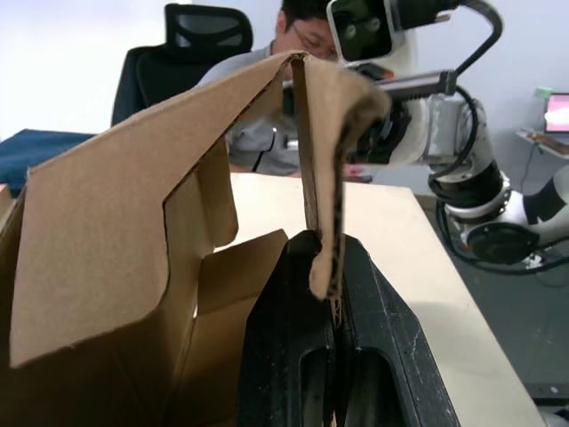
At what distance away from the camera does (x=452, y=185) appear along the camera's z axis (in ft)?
1.070

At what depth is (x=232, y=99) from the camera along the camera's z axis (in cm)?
6.3

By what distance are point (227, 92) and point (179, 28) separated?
1124mm

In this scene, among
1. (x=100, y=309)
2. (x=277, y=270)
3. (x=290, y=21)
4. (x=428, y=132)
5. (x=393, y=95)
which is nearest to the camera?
(x=100, y=309)

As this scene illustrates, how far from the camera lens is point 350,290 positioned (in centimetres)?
6.8

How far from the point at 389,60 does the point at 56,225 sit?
0.209m

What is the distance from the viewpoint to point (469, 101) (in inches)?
11.00

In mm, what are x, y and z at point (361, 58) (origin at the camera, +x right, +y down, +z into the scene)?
(49, -96, 219)

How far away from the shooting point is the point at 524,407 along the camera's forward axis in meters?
0.311

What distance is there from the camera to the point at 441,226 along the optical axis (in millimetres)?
399

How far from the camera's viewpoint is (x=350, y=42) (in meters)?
0.220

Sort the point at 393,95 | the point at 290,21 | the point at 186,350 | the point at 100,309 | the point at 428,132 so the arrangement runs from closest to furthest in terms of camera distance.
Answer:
1. the point at 100,309
2. the point at 186,350
3. the point at 393,95
4. the point at 428,132
5. the point at 290,21

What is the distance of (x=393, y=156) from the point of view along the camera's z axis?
23.9 centimetres

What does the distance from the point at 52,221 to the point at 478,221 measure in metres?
0.368

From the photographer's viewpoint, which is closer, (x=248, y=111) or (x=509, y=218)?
(x=248, y=111)

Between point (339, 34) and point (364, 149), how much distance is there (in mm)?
74

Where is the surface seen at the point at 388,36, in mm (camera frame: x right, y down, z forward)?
(63, -105, 209)

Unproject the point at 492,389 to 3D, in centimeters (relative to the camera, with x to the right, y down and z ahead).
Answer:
(19.5, 16.6, 32.5)

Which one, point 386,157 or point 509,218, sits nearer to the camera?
point 386,157

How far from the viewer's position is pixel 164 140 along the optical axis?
6.1 cm

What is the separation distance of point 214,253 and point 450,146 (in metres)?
0.212

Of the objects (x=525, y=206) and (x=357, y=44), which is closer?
(x=357, y=44)

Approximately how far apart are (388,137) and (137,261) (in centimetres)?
19.9
